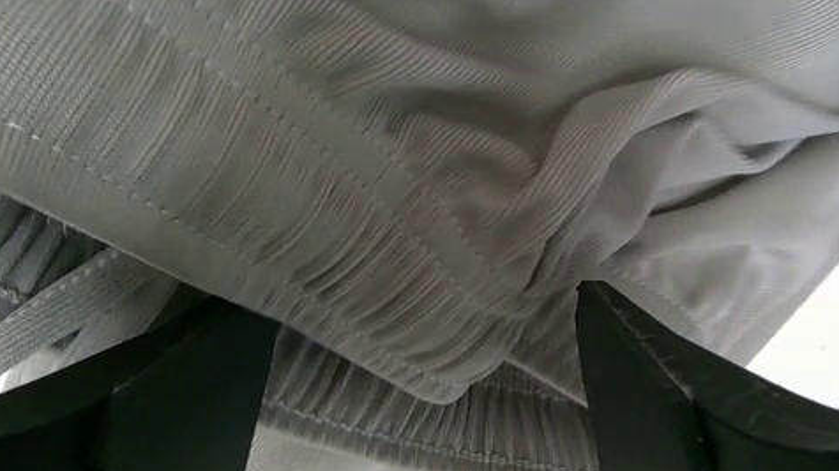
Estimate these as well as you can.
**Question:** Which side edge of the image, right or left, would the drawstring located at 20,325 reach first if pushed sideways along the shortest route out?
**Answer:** left

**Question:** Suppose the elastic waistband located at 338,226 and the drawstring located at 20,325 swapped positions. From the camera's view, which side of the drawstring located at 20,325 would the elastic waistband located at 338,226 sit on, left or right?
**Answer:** left

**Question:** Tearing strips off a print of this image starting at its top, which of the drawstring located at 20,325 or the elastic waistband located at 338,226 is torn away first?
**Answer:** the elastic waistband

